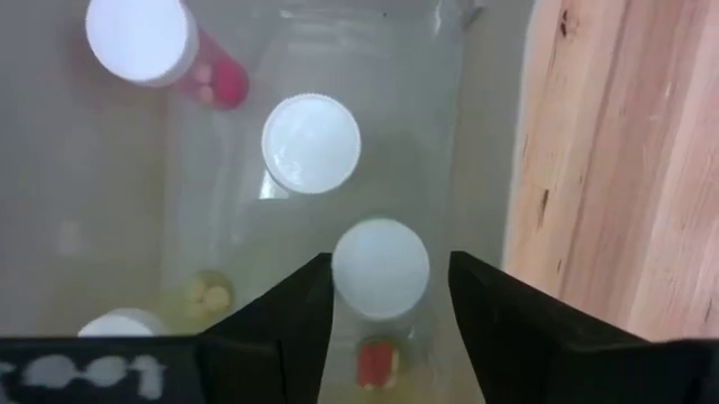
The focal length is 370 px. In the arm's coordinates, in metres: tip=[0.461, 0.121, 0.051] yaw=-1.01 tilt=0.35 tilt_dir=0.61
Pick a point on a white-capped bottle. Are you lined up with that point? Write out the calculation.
White-capped bottle: pixel (381, 267)
Spot straight below the gripper: (395, 269)
Offset right in the image: about -0.005 m
Offset up in the image: about 0.002 m
Image right, in the arm's axes = (cos(yaw), sin(yaw)) = (cos(-1.01), sin(-1.01)) = (0.532, -0.847)
Image up, in the arm's axes = (-sin(yaw), cos(yaw)) = (0.847, 0.532)
Move = offset right * image right + offset up * image up = -0.005 * (0.532, -0.847) + 0.002 * (0.847, 0.532) = (-0.001, 0.005) m
Target = tip + move = (0.461, 0.121) + (-0.001, 0.005) = (0.460, 0.126) m
Length of the move = sqrt((-0.001)^2 + 0.005^2) = 0.005 m
Lined up (within 0.02 m)? 0.005 < 0.02, so yes
